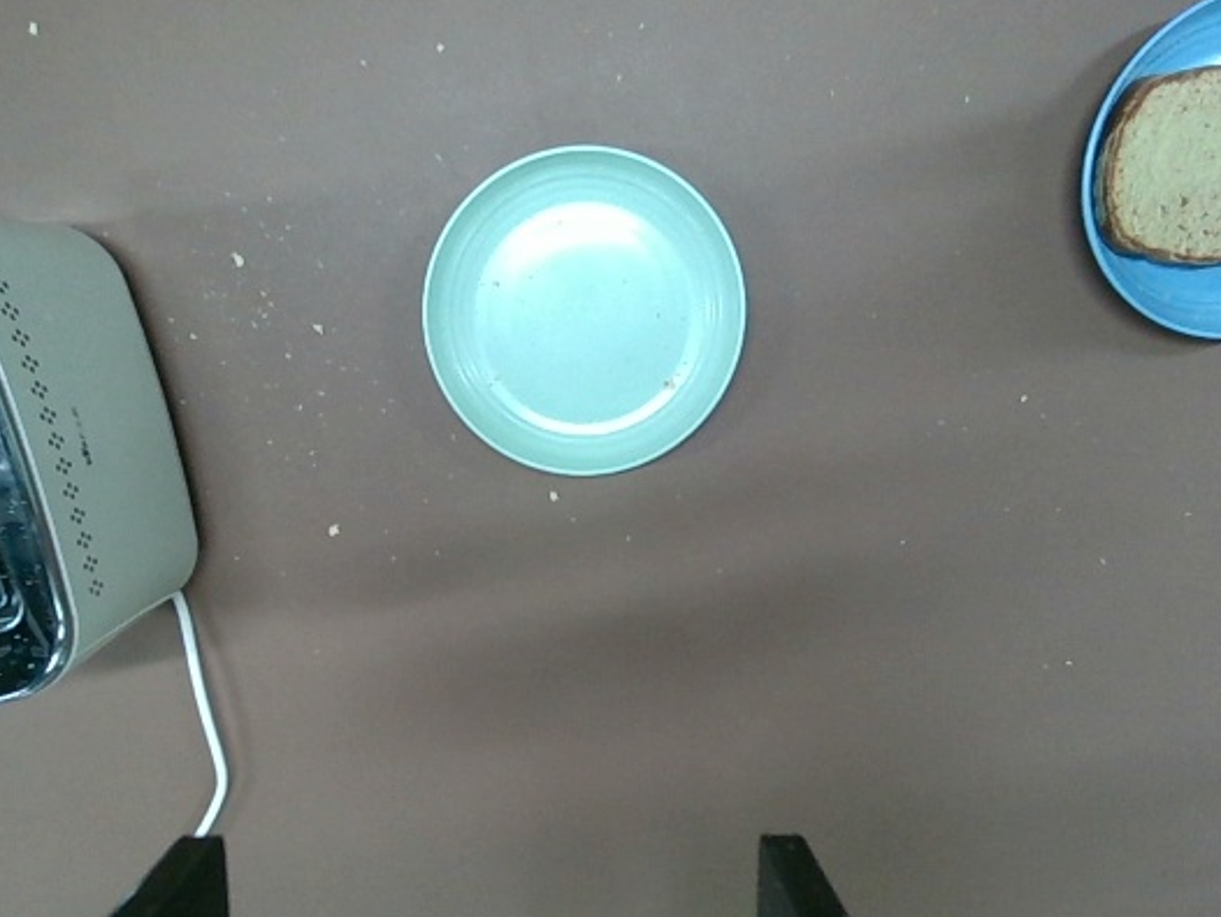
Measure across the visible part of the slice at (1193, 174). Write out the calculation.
Physical size ≈ 10.8 cm
Edges: (1193, 70), (1193, 263)
Size in pixels = 263 − 70 = 193 px
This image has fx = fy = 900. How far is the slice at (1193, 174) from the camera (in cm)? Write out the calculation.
Depth = focal length × physical size ÷ size in pixels = 900 × 10.8 ÷ 193 = 50.4 cm
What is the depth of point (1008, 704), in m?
0.633
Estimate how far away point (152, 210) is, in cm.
56.5
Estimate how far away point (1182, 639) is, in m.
0.618
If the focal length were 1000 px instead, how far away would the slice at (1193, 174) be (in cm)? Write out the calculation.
Depth = focal length × physical size ÷ size in pixels = 1000 × 10.8 ÷ 193 = 56.0 cm
